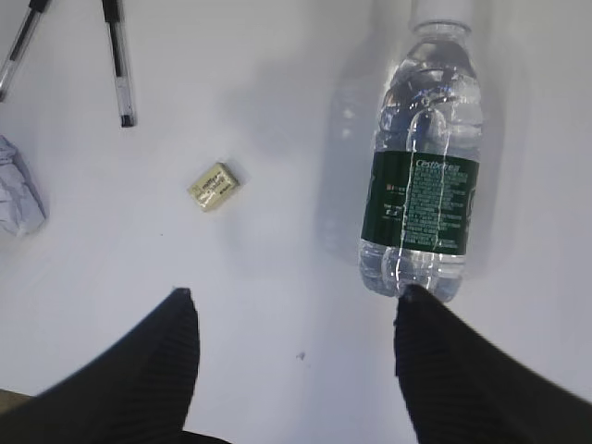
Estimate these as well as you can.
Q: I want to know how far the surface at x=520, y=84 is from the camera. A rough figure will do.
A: 29 centimeters.
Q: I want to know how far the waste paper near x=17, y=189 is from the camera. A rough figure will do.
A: 36 centimeters.
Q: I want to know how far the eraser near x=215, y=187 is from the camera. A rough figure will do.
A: 33 centimeters.
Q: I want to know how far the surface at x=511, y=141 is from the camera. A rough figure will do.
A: 29 centimeters.
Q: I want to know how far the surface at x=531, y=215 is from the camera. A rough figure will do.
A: 29 centimeters.
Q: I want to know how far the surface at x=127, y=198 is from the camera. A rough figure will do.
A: 36 centimeters.
